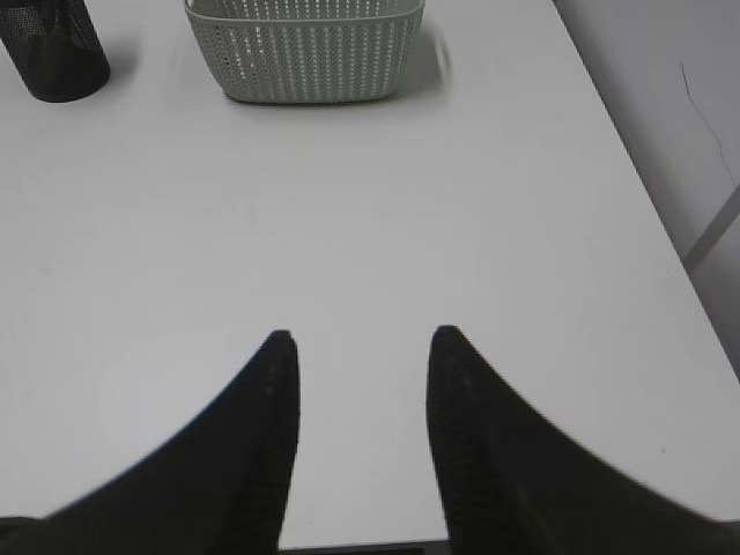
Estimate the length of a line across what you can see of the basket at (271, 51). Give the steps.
True size ≈ 18.3 cm
Edge pixels: (201, 51), (409, 51)
Size in the image = 409 − 201 = 208 px
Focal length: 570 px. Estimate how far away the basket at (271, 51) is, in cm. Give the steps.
Distance = focal length × true size / size in the image = 570 × 18.3 / 208 = 50.1 cm
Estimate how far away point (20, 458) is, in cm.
32.8
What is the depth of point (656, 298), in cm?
40.2
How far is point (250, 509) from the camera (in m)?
0.073
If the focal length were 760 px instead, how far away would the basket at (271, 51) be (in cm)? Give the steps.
Distance = focal length × true size / size in the image = 760 × 18.3 / 208 = 66.9 cm
